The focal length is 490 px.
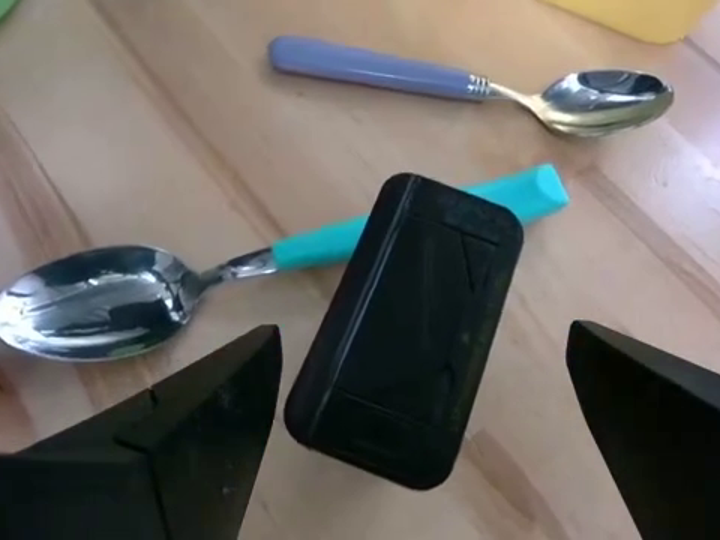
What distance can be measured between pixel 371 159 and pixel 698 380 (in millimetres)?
145

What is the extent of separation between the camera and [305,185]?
19.2 cm

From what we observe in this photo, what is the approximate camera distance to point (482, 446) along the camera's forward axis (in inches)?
6.31

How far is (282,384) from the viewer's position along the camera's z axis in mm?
166

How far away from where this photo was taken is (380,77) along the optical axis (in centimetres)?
20.5

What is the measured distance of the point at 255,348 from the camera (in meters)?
0.094

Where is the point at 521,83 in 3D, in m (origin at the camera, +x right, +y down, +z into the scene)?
(0.072, -0.083, 0.213)

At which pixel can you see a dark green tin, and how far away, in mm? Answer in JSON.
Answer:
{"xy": [408, 330], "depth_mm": 96}

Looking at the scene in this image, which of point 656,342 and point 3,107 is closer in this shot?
point 656,342

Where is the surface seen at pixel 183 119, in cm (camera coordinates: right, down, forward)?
(-7.1, -6.1, 20.1)

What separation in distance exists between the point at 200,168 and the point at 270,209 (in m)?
0.033

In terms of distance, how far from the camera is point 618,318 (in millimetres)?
177

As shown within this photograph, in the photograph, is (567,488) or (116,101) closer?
(567,488)

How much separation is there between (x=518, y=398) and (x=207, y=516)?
0.119 m

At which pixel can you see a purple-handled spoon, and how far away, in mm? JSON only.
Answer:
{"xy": [437, 78], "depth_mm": 204}

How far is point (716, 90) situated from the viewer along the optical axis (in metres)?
0.216

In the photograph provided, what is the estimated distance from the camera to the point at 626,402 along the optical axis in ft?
0.295

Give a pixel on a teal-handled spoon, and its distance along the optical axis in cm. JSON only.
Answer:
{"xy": [138, 293], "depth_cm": 16.2}
